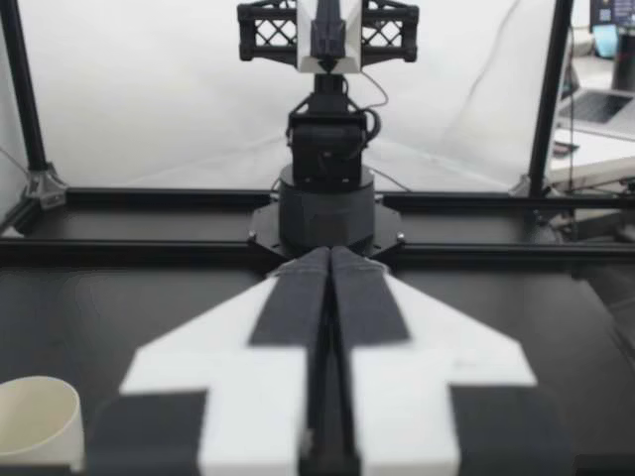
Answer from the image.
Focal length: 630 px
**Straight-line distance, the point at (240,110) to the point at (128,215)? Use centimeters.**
21.0 cm

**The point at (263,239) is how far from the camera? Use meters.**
0.728 m

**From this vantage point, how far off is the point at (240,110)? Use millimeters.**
867 mm

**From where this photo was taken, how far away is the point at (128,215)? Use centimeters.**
78.7 cm

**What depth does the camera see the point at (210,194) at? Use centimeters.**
81.5 cm

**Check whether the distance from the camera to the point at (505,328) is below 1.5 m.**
yes

